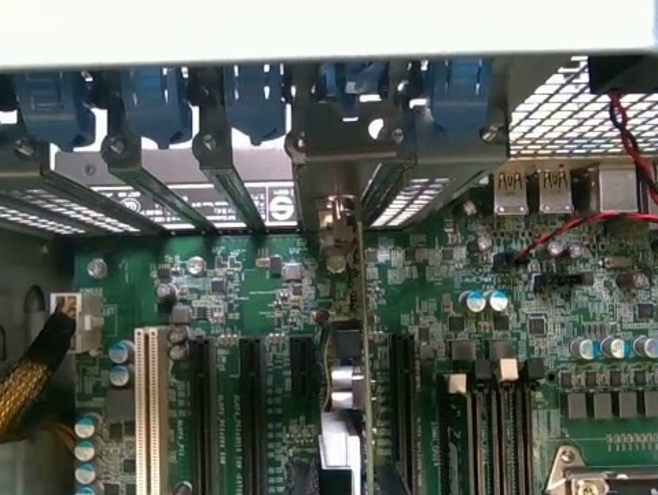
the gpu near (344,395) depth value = 6.5 in
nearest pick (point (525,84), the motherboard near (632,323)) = Point (525,84)
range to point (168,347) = 8.5 in
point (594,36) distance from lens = 3.2 in
